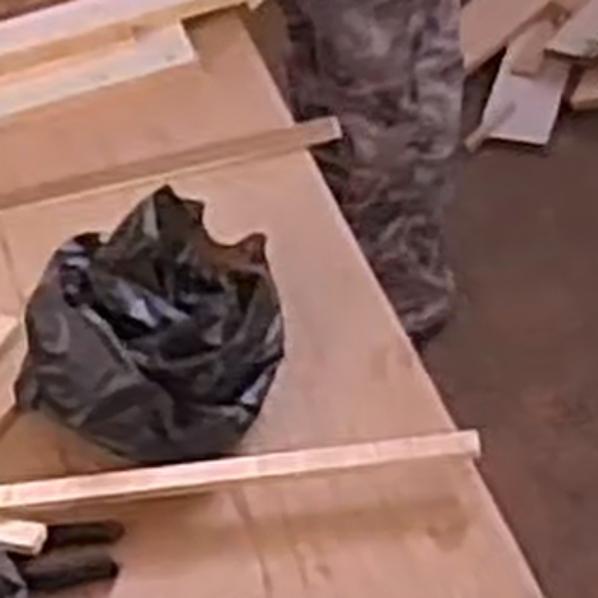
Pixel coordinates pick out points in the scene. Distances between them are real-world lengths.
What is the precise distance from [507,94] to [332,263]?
47.62 inches

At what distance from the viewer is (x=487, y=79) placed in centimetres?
237.3

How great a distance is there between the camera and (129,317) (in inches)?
41.65

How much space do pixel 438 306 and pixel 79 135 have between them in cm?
74.1

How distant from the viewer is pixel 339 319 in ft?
3.769

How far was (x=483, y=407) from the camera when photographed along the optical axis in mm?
2155

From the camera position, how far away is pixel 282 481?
3.543 feet

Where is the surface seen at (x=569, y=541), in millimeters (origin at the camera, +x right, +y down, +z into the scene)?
(361, 323, 1946)

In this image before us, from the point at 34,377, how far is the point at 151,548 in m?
0.165

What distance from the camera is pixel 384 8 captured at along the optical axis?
1.758 meters

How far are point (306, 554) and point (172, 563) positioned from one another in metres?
0.095

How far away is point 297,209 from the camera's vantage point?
1.247 meters

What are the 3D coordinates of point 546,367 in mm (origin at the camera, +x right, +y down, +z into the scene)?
(375, 104, 2216)

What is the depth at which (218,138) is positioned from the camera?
1325 millimetres

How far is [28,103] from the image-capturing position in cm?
139.6

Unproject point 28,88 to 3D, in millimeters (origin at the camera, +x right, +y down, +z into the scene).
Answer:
(-253, -197, 1405)

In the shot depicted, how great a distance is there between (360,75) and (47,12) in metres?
0.448

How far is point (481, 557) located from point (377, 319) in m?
0.221
